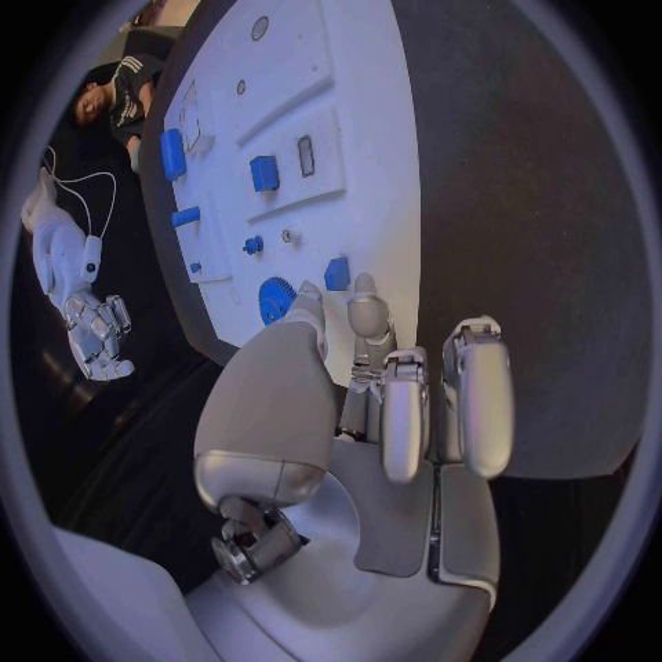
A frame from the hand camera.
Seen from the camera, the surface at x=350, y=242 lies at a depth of 6 in.
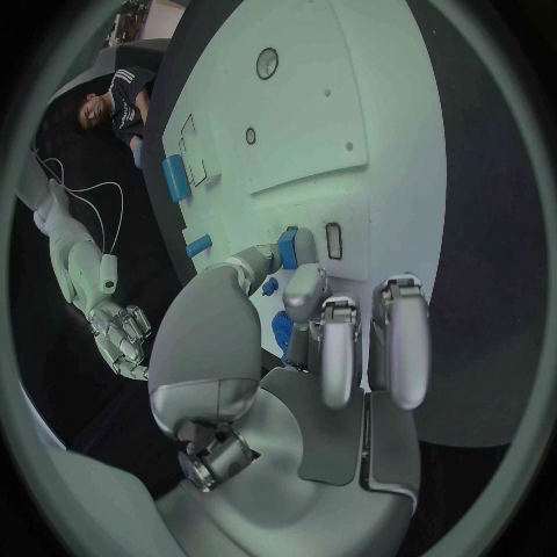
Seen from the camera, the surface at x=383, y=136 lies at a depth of 3 in.
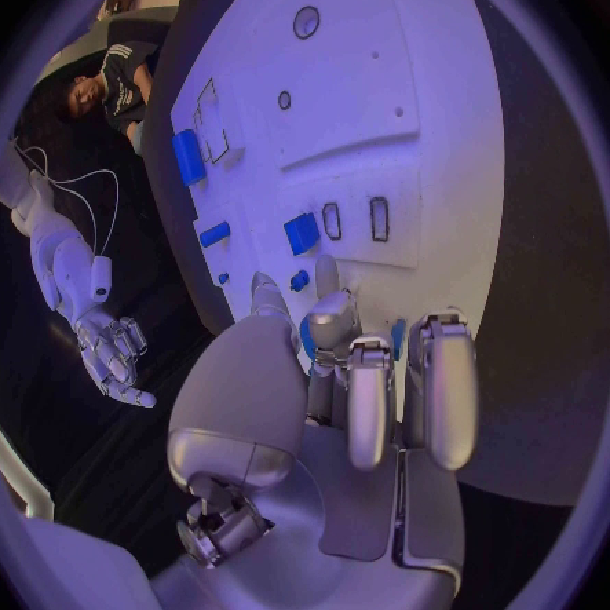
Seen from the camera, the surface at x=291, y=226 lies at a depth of 5 in.
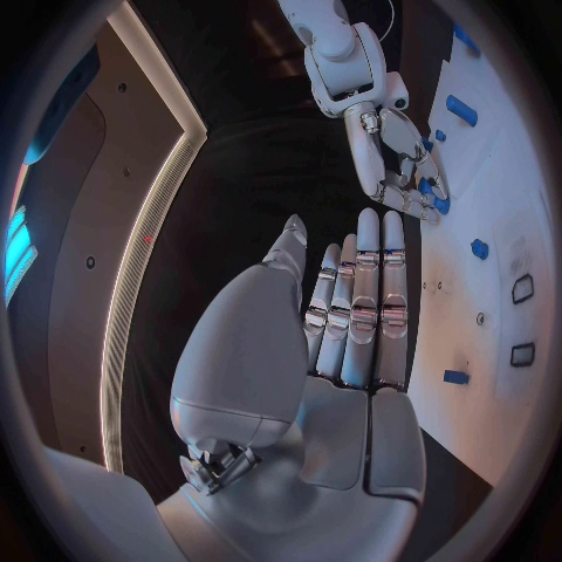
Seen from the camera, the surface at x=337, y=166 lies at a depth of 27 in.
